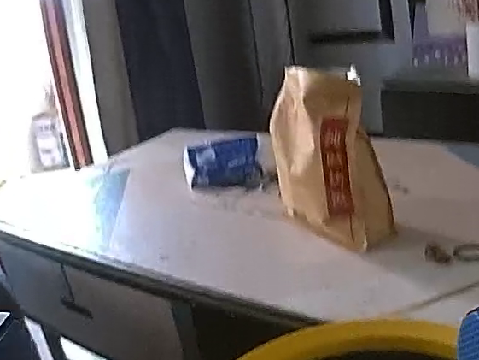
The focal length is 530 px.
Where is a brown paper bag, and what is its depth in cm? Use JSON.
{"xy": [330, 175], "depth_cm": 71.7}
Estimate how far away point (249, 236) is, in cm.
84.3
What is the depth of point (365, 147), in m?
0.713
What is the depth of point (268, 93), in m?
2.310
